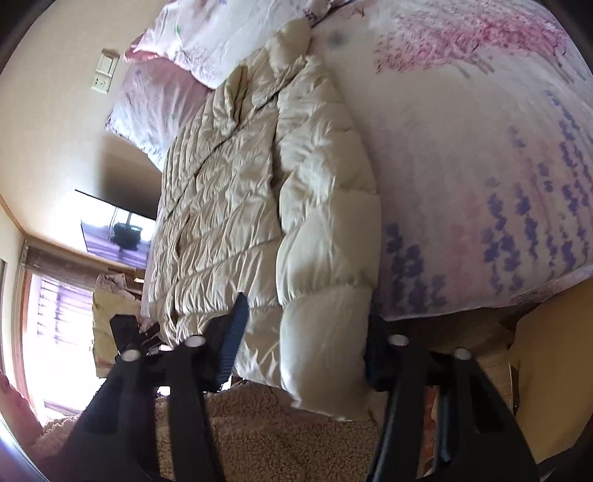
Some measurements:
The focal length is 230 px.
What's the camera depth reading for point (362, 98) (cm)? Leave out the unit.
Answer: 15.8
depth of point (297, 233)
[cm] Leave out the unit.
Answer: 12.6
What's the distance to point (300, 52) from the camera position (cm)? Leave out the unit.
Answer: 23.2
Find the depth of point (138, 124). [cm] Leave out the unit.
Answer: 53.8
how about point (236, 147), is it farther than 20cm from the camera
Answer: Yes
